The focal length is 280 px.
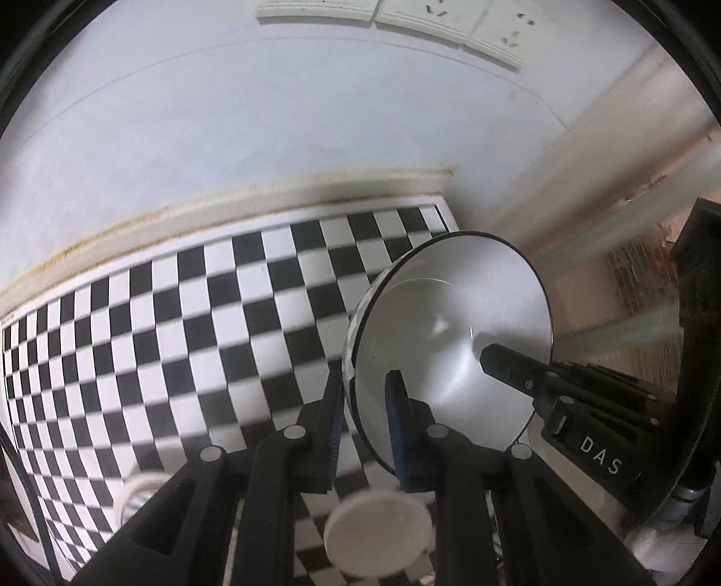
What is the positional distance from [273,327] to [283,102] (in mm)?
256

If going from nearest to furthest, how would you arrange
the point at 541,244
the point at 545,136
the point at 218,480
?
the point at 218,480 → the point at 545,136 → the point at 541,244

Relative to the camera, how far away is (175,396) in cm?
26.7

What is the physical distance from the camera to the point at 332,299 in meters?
0.35

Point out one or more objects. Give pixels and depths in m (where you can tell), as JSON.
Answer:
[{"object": "pale wall", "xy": [225, 135], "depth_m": 0.225}, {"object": "blurred white disc", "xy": [376, 533]}, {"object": "black-edged white bowl", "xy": [459, 325], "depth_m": 0.164}]

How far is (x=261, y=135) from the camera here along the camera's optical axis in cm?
24.7

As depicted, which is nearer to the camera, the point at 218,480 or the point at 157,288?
the point at 218,480

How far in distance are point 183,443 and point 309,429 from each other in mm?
294

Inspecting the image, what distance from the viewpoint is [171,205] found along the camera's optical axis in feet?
0.94

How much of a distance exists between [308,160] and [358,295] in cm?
19.1

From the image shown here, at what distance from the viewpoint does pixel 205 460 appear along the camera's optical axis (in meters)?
0.06

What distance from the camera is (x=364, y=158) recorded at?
341 mm

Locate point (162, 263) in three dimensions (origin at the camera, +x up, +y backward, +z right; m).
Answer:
(0.057, -0.300, -0.268)

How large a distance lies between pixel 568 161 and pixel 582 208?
63 millimetres

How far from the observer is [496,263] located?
0.14 m

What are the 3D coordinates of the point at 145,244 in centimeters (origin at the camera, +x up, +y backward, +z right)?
(8.7, -29.7, -30.5)

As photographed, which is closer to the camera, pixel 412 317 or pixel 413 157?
pixel 412 317

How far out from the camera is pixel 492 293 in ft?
0.51
